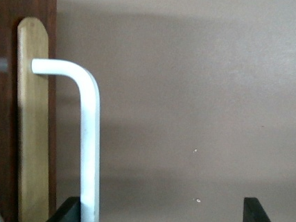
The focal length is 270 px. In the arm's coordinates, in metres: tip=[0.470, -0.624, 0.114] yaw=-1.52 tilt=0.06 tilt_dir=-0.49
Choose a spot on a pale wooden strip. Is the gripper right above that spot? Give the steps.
Pale wooden strip: at (32, 128)
Where the gripper would land: (167, 164)
Error right in the image ≈ -0.065 m
Error up in the image ≈ 0.055 m
Image right, in the arm's axes = (cos(yaw), sin(yaw)) = (cos(-1.52), sin(-1.52)) = (0.051, -0.999)
Image up, in the arm's axes = (-sin(yaw), cos(yaw)) = (0.999, 0.051)
Move = error right · image right + error up · image up = -0.065 · (0.051, -0.999) + 0.055 · (0.999, 0.051) = (0.052, 0.068) m
Target = tip + move = (0.470, -0.624) + (0.052, 0.068) = (0.522, -0.556) m
Length of the move = √(0.052² + 0.068²) = 0.086 m
Lined up (within 0.02 m)? 0.086 ≥ 0.02, so no
